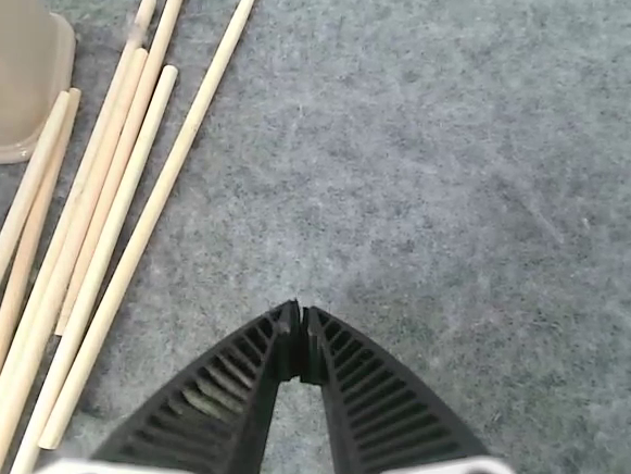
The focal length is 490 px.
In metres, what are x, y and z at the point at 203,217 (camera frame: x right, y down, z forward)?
(-0.041, -0.007, 0.182)

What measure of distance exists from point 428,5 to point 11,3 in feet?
0.52

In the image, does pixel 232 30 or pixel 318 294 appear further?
pixel 232 30

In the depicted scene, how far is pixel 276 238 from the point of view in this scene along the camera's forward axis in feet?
0.58

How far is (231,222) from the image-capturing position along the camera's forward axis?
18.0cm

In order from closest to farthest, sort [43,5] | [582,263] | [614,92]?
[582,263] < [614,92] < [43,5]

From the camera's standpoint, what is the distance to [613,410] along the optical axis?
14.5 cm

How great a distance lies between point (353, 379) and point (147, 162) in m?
0.13

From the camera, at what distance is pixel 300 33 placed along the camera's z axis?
0.676ft

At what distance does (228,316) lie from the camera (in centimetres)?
16.9

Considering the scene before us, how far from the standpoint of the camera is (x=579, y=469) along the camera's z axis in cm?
14.1

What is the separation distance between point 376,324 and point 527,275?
0.05m

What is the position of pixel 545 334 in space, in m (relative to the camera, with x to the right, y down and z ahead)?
(0.074, 0.031, 0.155)

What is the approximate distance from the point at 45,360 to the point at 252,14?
0.16m

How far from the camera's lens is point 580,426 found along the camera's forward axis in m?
0.14

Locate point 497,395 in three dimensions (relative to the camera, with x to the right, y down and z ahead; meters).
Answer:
(0.057, 0.049, 0.150)

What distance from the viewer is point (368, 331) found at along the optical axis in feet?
0.53

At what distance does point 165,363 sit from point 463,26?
172 millimetres

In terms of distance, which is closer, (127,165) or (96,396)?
(96,396)

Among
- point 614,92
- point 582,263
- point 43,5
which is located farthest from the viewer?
point 43,5

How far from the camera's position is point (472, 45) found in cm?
19.5

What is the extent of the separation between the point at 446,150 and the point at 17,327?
164 mm
